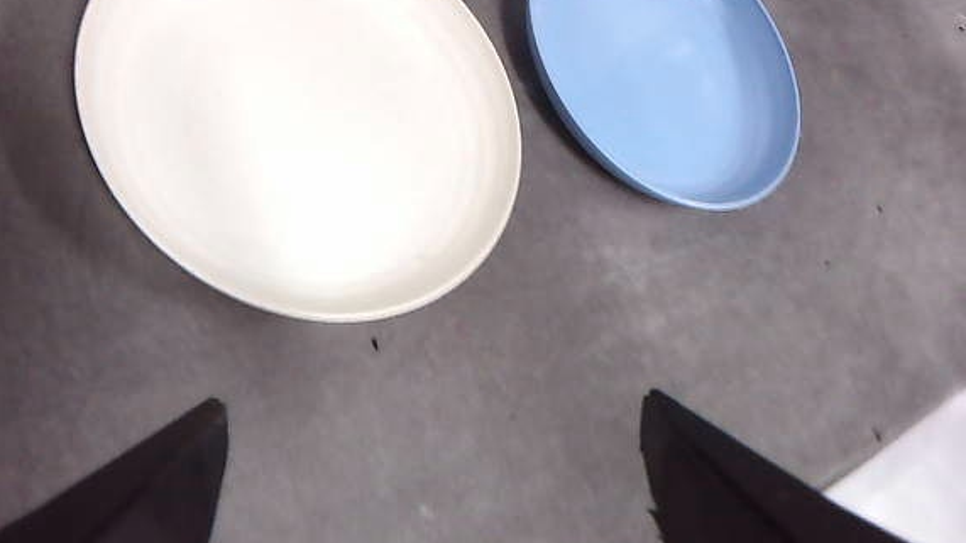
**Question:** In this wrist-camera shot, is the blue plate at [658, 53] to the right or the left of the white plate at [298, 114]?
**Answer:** right

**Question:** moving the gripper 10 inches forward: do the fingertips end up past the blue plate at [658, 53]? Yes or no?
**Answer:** no

